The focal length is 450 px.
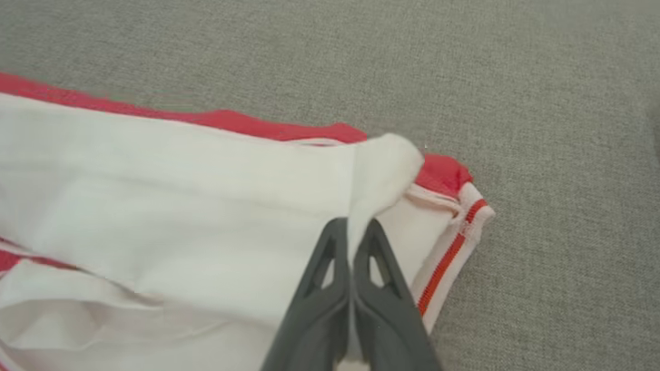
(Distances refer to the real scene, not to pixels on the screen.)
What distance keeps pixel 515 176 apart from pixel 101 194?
159mm

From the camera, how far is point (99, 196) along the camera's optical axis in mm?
144

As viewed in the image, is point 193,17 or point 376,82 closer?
point 376,82

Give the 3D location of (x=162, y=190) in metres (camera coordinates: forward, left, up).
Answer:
(0.142, 0.052, -0.002)

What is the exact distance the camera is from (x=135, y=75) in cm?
23.4

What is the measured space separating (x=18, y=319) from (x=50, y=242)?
2.7 cm

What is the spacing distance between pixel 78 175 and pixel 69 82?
0.111 metres

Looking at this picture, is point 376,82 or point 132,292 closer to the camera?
point 132,292

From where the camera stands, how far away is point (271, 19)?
26.5cm

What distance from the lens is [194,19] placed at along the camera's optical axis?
26.6 centimetres

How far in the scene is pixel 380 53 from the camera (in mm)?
243

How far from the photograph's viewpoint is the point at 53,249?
14.6cm

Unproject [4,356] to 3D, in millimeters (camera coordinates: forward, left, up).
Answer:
(140, 102, -53)

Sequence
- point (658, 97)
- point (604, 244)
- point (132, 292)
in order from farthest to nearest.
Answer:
point (658, 97) → point (604, 244) → point (132, 292)

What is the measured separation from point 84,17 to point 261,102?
0.431 ft

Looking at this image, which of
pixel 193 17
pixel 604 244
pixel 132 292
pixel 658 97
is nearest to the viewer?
pixel 132 292

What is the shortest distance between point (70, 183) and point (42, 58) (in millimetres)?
137

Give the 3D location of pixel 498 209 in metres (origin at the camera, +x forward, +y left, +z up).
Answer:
(0.178, -0.070, -0.010)

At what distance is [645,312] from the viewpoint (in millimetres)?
151

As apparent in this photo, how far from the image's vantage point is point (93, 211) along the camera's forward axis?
0.144m

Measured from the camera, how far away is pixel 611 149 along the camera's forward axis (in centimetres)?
19.8

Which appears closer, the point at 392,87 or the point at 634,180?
the point at 634,180

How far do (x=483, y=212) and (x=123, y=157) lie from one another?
0.129m
